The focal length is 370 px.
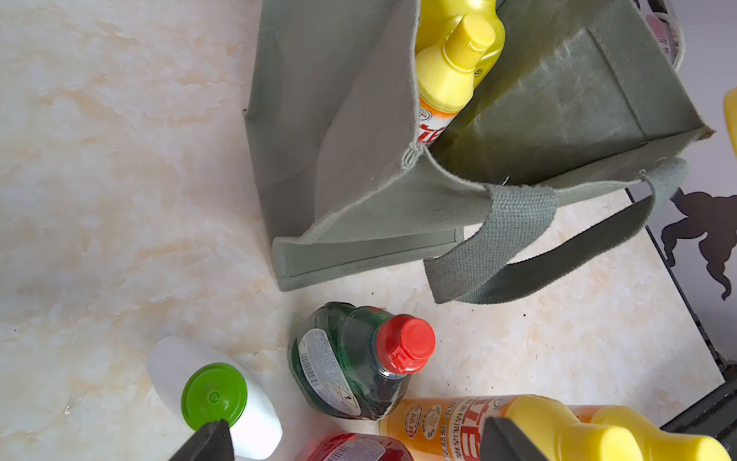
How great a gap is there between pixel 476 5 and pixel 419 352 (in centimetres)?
26.0

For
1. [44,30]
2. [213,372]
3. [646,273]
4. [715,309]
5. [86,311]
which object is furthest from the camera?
[715,309]

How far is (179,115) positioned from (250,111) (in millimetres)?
79

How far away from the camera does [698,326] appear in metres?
0.651

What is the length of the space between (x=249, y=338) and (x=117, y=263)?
13.8 cm

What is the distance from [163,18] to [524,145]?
439 mm

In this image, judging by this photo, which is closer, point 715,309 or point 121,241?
point 121,241

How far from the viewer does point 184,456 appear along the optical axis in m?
0.076

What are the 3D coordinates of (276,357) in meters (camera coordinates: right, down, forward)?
(-0.091, 0.116, 0.356)

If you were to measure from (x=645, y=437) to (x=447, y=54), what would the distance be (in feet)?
0.838

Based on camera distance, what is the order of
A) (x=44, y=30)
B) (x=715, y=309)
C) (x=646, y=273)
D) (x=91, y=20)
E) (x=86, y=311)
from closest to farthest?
(x=86, y=311) < (x=44, y=30) < (x=91, y=20) < (x=646, y=273) < (x=715, y=309)

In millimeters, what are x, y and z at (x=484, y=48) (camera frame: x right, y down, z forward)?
(79, -117, 259)

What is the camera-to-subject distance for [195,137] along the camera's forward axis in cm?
40.4

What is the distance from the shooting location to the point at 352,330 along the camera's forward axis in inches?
9.24

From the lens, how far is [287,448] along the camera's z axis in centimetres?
33.3

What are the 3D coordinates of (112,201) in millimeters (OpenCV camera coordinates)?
(-249, -27, 347)

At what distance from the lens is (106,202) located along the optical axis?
1.133ft

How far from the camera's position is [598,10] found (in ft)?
0.933

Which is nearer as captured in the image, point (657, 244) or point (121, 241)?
point (121, 241)

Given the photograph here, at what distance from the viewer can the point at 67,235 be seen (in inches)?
12.72

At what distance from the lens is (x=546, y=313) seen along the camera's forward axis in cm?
50.7

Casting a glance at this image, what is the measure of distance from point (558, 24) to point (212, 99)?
36.0 centimetres

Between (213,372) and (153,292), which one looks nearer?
(213,372)
